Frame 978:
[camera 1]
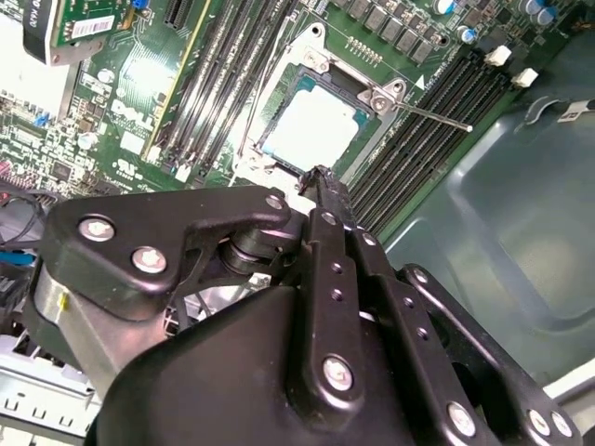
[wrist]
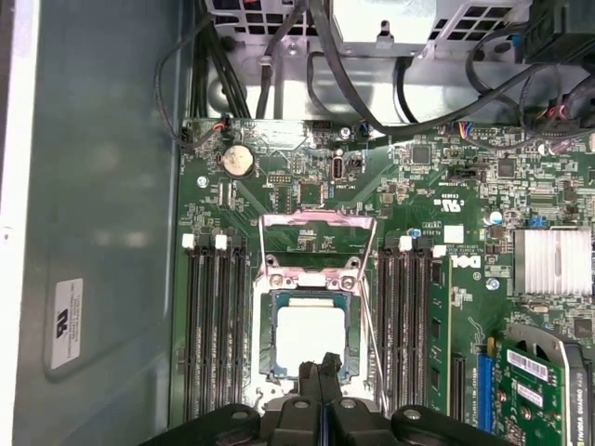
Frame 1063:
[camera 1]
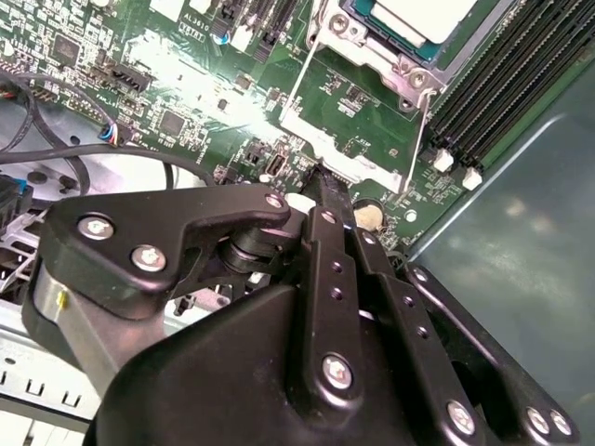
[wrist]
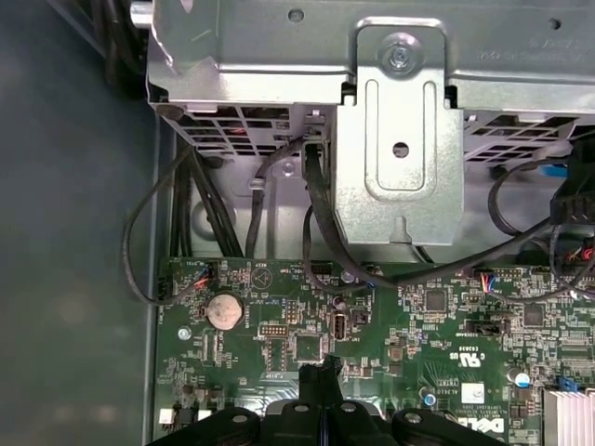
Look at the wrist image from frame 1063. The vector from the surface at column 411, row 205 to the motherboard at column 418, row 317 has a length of 105 millimeters.
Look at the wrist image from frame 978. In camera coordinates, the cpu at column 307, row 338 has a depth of 236 millimeters.
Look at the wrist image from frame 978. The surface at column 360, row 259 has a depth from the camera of 247 millimeters.
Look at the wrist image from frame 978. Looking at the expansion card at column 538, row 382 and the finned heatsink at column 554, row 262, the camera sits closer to the expansion card.
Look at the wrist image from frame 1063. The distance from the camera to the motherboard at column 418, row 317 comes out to 218 millimeters.
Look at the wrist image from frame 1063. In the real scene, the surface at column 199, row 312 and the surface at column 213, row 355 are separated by 27 millimeters, point to point.
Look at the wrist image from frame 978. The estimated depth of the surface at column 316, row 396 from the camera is 127 millimeters.
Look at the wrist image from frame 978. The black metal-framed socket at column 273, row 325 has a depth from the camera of 240 millimeters.
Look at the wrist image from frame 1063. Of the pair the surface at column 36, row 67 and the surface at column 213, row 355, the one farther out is the surface at column 213, row 355.
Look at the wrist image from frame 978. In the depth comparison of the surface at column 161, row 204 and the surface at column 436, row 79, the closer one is the surface at column 161, row 204.
